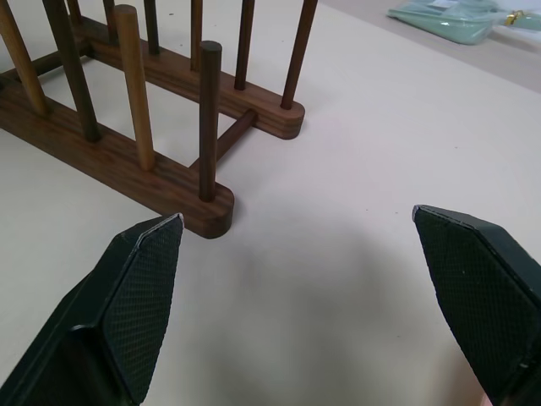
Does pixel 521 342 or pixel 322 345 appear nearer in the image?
pixel 521 342

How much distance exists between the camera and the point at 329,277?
163 millimetres

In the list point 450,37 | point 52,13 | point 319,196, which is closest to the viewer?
point 52,13

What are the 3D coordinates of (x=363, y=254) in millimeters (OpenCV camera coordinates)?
(51, 27, 174)

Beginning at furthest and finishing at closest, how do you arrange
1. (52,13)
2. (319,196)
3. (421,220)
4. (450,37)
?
(450,37) > (319,196) > (52,13) > (421,220)

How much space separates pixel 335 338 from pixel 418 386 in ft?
0.121

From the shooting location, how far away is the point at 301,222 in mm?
185

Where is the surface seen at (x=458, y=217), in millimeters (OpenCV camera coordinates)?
(49, 4, 84)

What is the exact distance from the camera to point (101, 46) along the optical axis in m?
0.264

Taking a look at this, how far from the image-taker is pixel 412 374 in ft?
0.448

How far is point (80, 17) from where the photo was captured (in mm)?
272

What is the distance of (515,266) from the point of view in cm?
6.4

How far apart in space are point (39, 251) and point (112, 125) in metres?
0.101

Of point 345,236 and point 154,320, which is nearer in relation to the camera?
point 154,320

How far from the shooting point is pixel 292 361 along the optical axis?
13.7 centimetres

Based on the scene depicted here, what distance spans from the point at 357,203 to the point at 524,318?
140 mm

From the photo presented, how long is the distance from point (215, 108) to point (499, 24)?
0.464 metres

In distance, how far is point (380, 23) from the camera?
0.414 metres

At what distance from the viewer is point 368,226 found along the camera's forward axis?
187mm

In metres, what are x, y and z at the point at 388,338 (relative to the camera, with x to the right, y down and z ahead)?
(0.053, 0.059, 0.145)

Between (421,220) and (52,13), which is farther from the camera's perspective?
(52,13)

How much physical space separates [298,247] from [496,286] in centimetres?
11.1

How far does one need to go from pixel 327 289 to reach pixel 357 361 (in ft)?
0.110
